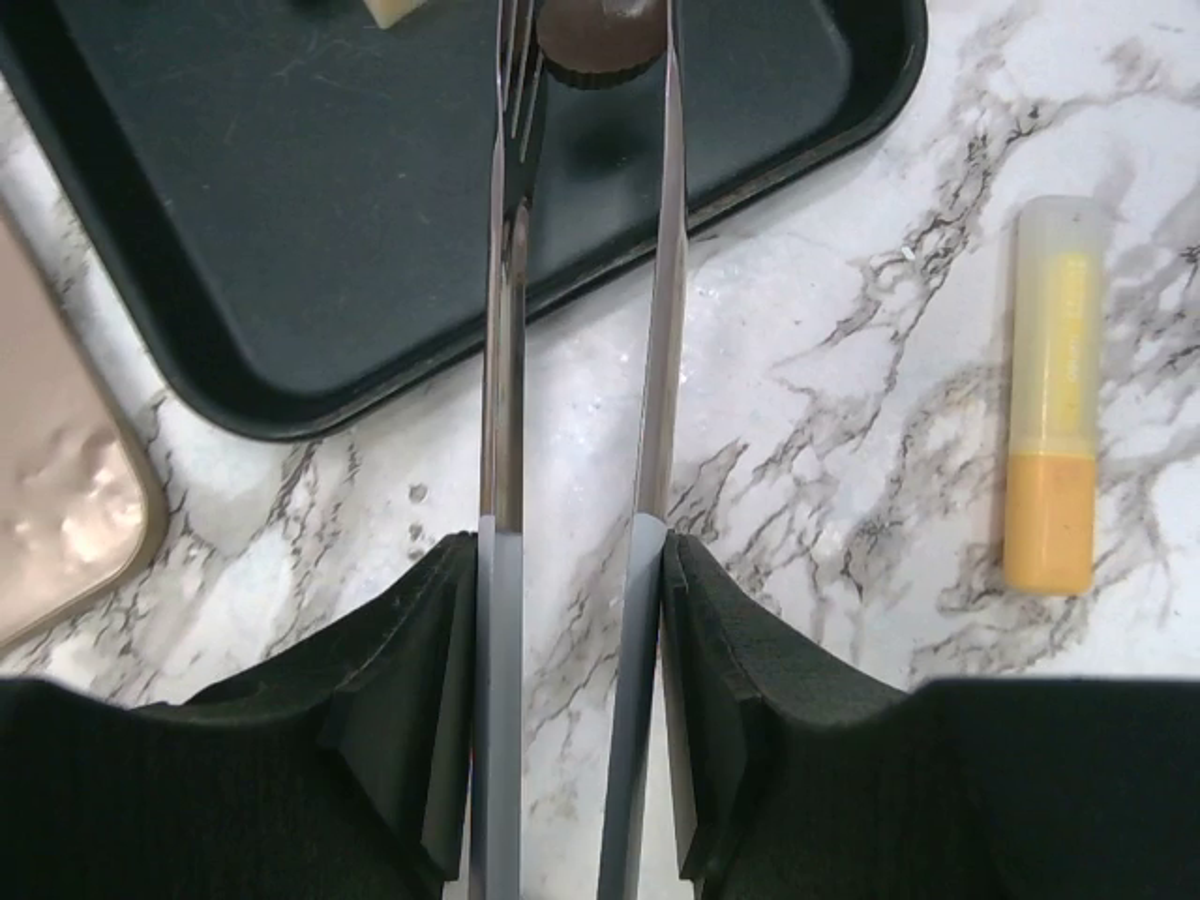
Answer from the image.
Report the longest visible dimension of the yellow tube. Report lengths in inches. 4.6
Can you tell how far the yellow tube is from the camera (inches)? 8.4
